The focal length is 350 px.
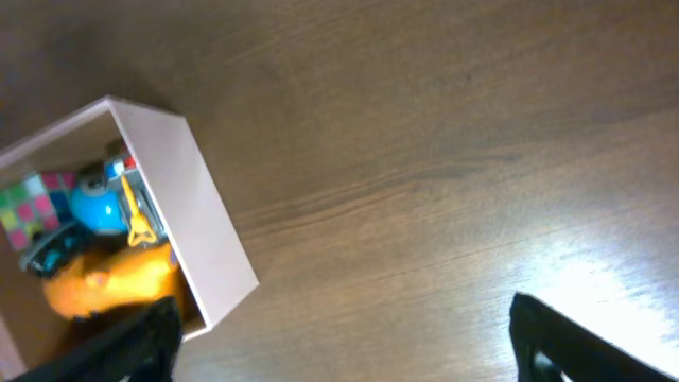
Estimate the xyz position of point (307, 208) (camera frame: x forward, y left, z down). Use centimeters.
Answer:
(34.1, 2.9, 1.9)

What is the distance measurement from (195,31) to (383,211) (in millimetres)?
260

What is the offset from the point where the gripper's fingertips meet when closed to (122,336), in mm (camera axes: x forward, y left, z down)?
(-23, 45, -4)

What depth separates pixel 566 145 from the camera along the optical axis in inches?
12.14

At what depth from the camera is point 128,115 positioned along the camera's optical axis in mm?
262

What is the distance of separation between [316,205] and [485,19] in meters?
0.231

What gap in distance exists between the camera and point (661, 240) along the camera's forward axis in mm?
304

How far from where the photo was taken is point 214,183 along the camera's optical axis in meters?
0.351

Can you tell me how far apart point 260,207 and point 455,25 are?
252 mm

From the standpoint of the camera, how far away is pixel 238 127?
1.130 feet

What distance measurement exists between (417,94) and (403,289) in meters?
0.186

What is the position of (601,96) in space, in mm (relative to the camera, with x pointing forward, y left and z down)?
(302, -235, -83)

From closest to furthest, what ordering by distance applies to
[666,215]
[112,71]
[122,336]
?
[122,336] < [666,215] < [112,71]

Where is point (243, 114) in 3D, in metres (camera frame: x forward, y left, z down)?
(0.343, 0.093, -0.075)

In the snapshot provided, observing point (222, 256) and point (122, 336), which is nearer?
point (122, 336)

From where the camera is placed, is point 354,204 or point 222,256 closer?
point 222,256

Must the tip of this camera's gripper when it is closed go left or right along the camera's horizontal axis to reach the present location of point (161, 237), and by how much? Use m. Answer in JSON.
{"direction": "left", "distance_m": 0.147}

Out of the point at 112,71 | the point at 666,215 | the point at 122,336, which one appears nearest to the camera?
the point at 122,336

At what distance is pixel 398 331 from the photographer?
33.9 cm

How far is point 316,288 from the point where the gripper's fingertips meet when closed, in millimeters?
260

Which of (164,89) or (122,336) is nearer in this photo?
(122,336)

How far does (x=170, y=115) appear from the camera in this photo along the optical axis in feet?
1.055

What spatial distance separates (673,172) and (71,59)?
1.947 ft

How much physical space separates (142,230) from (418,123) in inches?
10.14

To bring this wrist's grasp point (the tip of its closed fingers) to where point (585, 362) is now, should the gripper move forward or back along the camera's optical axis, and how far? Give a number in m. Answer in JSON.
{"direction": "back", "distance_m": 0.029}

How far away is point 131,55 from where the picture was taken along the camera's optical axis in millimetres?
354

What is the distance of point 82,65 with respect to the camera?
36.1 cm
